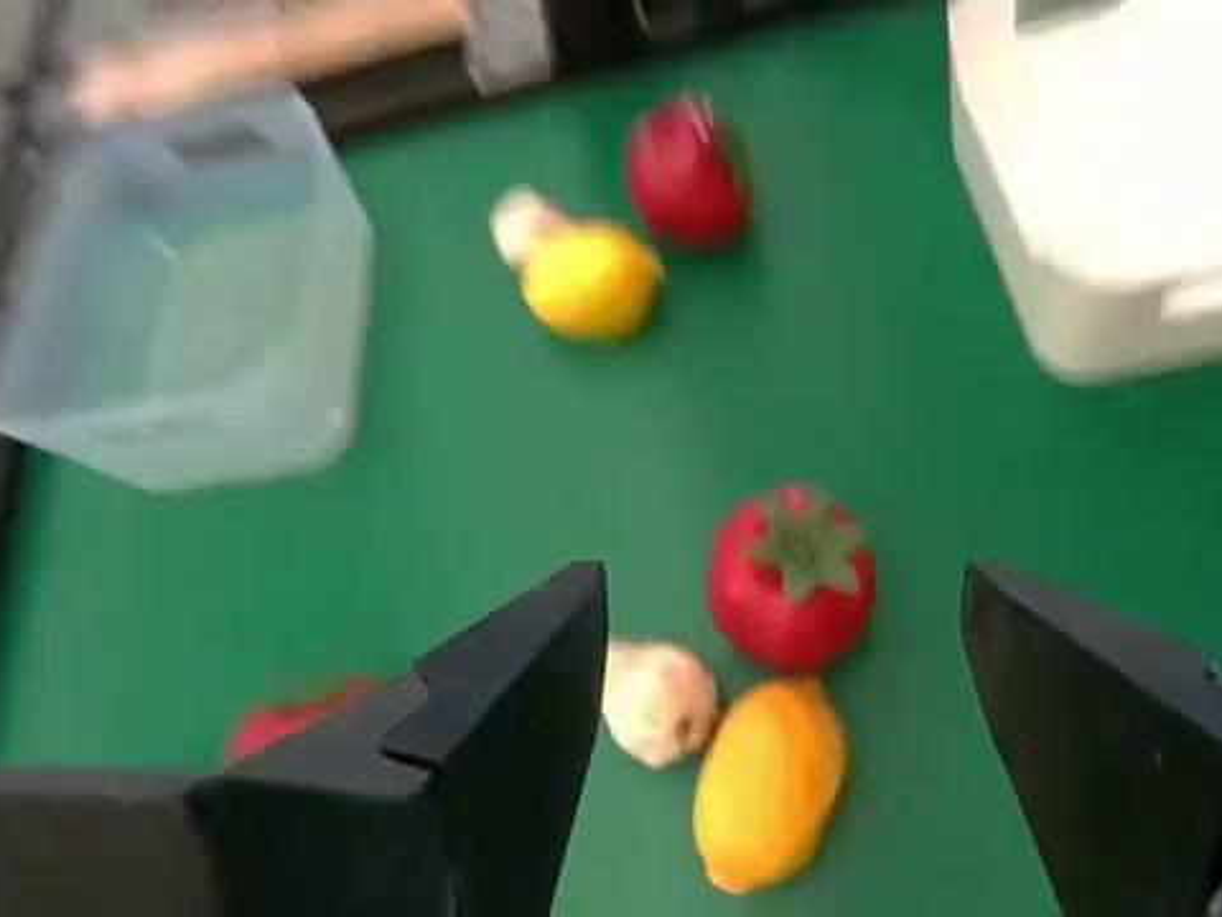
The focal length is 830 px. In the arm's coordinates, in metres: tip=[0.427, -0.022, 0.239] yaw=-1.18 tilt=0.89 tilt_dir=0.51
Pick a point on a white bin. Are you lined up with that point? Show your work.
White bin: at (1190, 164)
Where the gripper would land if it went straight down: (838, 835)
Error right in the picture ~ 0.162 m
Error up in the picture ~ 0.235 m
Picture right, in the arm's axes = (cos(yaw), sin(yaw)) = (cos(-1.18), sin(-1.18)) = (0.381, -0.925)
Picture up, in the arm's axes = (-sin(yaw), cos(yaw)) = (0.925, 0.381)
Move = error right * picture right + error up * picture up = 0.162 * (0.381, -0.925) + 0.235 * (0.925, 0.381) = (0.279, -0.060) m
Target = tip + move = (0.427, -0.022) + (0.279, -0.060) = (0.706, -0.082) m
Length of the move = sqrt(0.279**2 + (-0.060)**2) = 0.285 m
Lined up (within 0.02 m)? 0.285 >= 0.02, so no
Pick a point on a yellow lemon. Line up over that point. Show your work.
Yellow lemon: at (777, 755)
Where the gripper would land if it went straight down: (838, 835)
Error right in the picture ~ -0.019 m
Error up in the picture ~ 0.021 m
Picture right, in the arm's axes = (cos(yaw), sin(yaw)) = (cos(-1.18), sin(-1.18)) = (0.381, -0.925)
Picture up, in the arm's axes = (-sin(yaw), cos(yaw)) = (0.925, 0.381)
Move = error right * picture right + error up * picture up = -0.019 * (0.381, -0.925) + 0.021 * (0.925, 0.381) = (0.012, 0.026) m
Target = tip + move = (0.427, -0.022) + (0.012, 0.026) = (0.439, 0.004) m
Length of the move = sqrt(0.012**2 + 0.026**2) = 0.029 m
Lined up before moving (within 0.02 m)? 0.029 >= 0.02, so no
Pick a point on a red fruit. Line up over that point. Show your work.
Red fruit: at (795, 564)
Where the gripper would land if it went straight down: (838, 835)
Error right in the picture ~ -0.008 m
Error up in the picture ~ 0.083 m
Picture right, in the arm's axes = (cos(yaw), sin(yaw)) = (cos(-1.18), sin(-1.18)) = (0.381, -0.925)
Picture up, in the arm's axes = (-sin(yaw), cos(yaw)) = (0.925, 0.381)
Move = error right * picture right + error up * picture up = -0.008 * (0.381, -0.925) + 0.083 * (0.925, 0.381) = (0.074, 0.039) m
Target = tip + move = (0.427, -0.022) + (0.074, 0.039) = (0.501, 0.017) m
Length of the move = sqrt(0.074**2 + 0.039**2) = 0.084 m
Lined up before moving (within 0.02 m)? 0.084 >= 0.02, so no
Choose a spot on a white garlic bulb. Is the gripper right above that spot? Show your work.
White garlic bulb: at (658, 704)
Where the gripper would land if it went straight down: (838, 835)
Error right in the picture ~ -0.062 m
Error up in the picture ~ 0.042 m
Picture right, in the arm's axes = (cos(yaw), sin(yaw)) = (cos(-1.18), sin(-1.18)) = (0.381, -0.925)
Picture up, in the arm's axes = (-sin(yaw), cos(yaw)) = (0.925, 0.381)
Move = error right * picture right + error up * picture up = -0.062 * (0.381, -0.925) + 0.042 * (0.925, 0.381) = (0.015, 0.073) m
Target = tip + move = (0.427, -0.022) + (0.015, 0.073) = (0.442, 0.051) m
Length of the move = sqrt(0.015**2 + 0.073**2) = 0.075 m
Lined up (within 0.02 m)? 0.075 >= 0.02, so no
